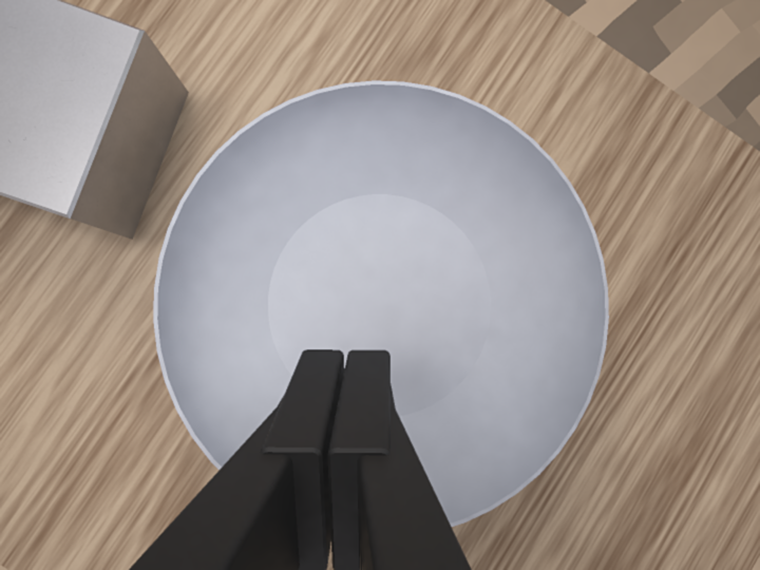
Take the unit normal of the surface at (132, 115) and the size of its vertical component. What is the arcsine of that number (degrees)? Approximately 0 deg.
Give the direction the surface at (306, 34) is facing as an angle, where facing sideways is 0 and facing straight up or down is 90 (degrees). Approximately 90 deg.
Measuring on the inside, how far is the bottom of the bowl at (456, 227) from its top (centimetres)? Approximately 2.9 centimetres.
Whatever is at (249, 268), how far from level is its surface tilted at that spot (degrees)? Approximately 33 deg.
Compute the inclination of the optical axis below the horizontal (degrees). Approximately 85 deg.
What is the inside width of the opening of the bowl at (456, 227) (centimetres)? Approximately 12.7 centimetres.
